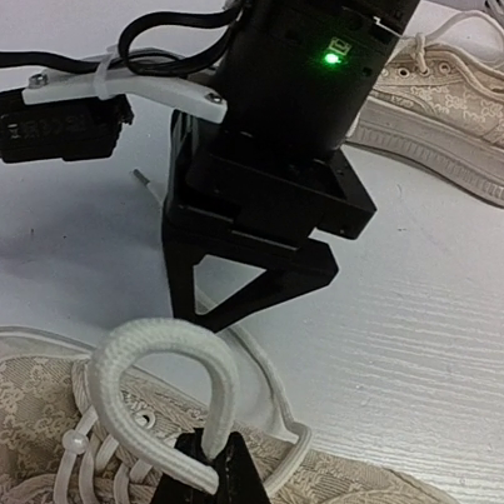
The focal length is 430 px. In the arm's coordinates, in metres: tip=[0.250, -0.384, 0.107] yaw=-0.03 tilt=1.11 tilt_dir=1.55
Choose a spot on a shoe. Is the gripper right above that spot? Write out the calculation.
Shoe: pixel (479, 124)
Going straight down, the gripper lands at: (215, 445)
Error right in the picture ≈ 0.175 m
Error up in the picture ≈ 0.183 m
Picture right, in the arm's axes = (cos(yaw), sin(yaw)) = (cos(-0.03), sin(-0.03)) = (1.000, -0.030)
Picture up, in the arm's axes = (-sin(yaw), cos(yaw)) = (0.030, 1.000)
Move = error right × picture right + error up × picture up = 0.175 × (1.000, -0.030) + 0.183 × (0.030, 1.000) = (0.180, 0.178) m
New position = tip + move = (0.250, -0.384) + (0.180, 0.178) = (0.430, -0.206) m
Distance to move = √(0.180² + 0.178²) = 0.253 m
Lined up (within 0.02 m)? 0.253 ≥ 0.02, so no
